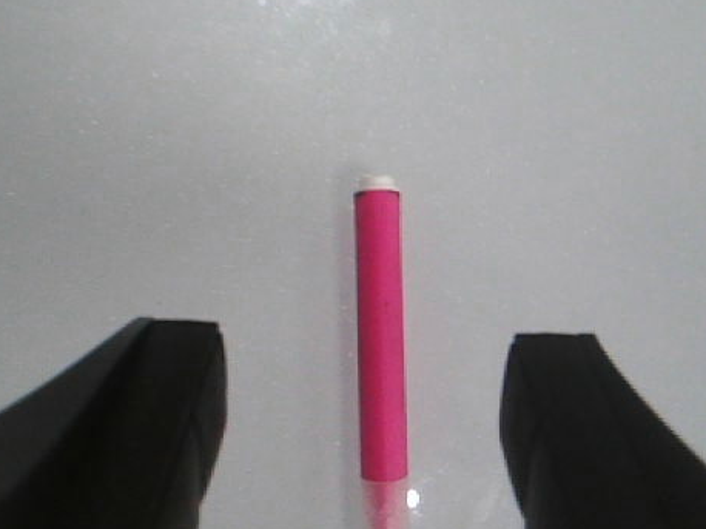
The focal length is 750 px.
The scene depth at the spot at (270,381) is 25.7 cm.
The photo places the spot at (480,244) at a depth of 26.1 cm.
The spot at (668,478) appears at a camera distance of 8.2 cm.
